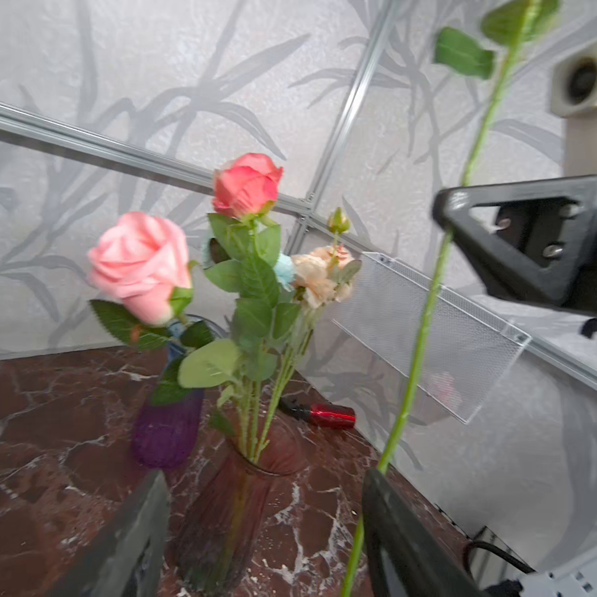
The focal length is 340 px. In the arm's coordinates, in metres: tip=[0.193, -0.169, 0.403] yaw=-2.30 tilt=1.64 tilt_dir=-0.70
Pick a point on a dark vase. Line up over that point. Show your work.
Dark vase: at (214, 546)
Spot straight below the gripper: below the image
Gap right in the image ≈ 0.066 m
Gap up in the image ≈ 0.195 m
Image right, in the arm's axes = (cos(yaw), sin(yaw)) = (cos(-2.30), sin(-2.30)) = (-0.666, -0.746)
Image up, in the arm's axes = (-sin(yaw), cos(yaw)) = (0.746, -0.666)
Move = gap right × image right + gap up × image up = 0.066 × (-0.666, -0.746) + 0.195 × (0.746, -0.666) = (0.102, -0.179) m
Target = tip + move = (0.193, -0.169) + (0.102, -0.179) = (0.295, -0.348) m
Distance to move = √(0.102² + (-0.179)²) = 0.206 m
Lined up to begin with (within 0.02 m)? 0.206 ≥ 0.02, so no
